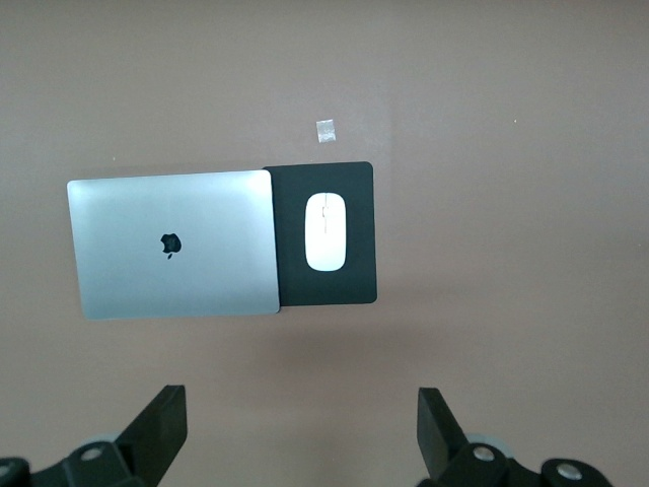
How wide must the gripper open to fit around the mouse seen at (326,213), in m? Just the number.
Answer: 0.059
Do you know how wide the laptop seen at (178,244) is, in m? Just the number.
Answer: 0.206
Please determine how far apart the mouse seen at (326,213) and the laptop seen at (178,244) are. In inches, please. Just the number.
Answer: 8.6
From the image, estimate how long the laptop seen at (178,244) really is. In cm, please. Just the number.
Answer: 29.9
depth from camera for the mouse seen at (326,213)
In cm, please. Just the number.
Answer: 56.8
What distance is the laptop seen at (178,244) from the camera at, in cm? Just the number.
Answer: 57.0
